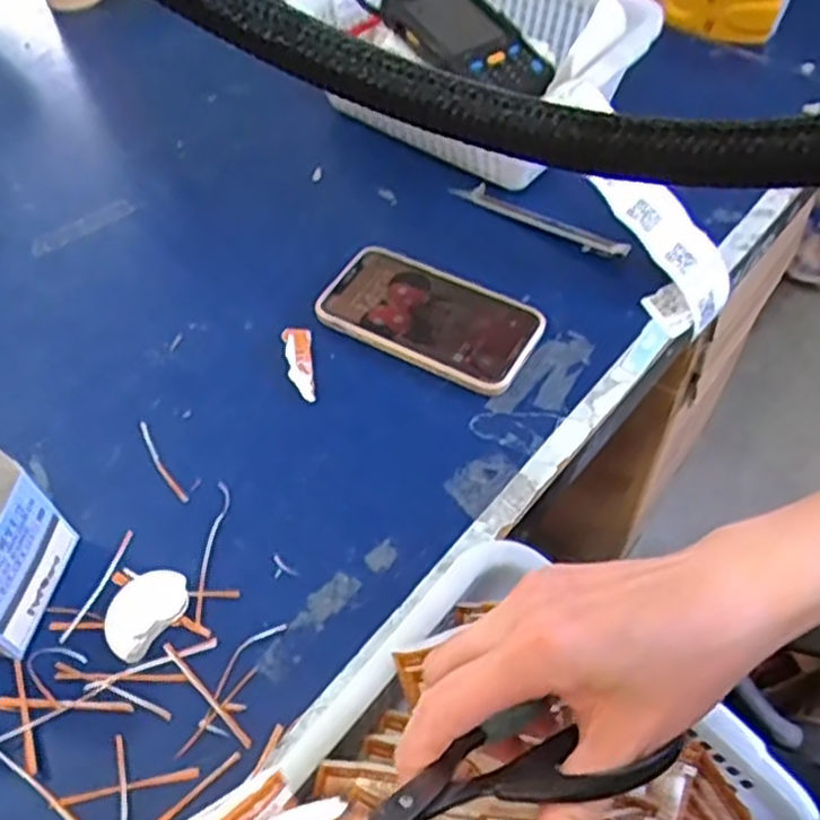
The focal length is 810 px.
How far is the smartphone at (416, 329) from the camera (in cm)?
56.8
